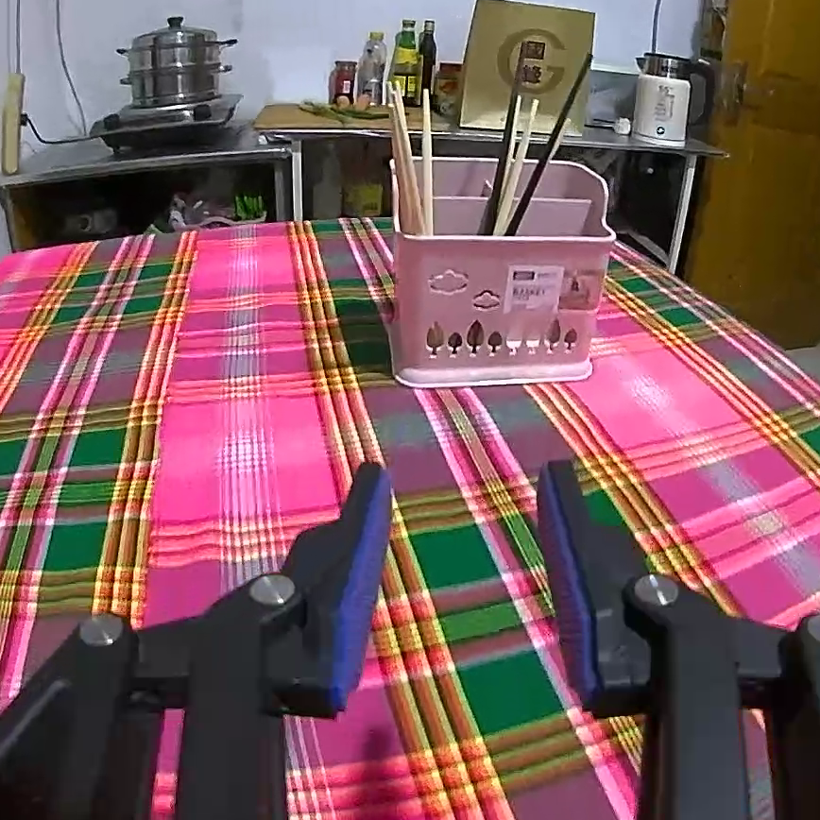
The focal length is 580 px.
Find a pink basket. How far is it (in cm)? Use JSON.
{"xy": [481, 308], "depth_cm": 38.7}
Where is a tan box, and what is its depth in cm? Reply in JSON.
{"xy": [503, 23], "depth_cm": 117.2}
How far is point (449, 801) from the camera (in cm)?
16.1
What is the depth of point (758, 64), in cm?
138.7
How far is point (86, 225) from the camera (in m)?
1.219
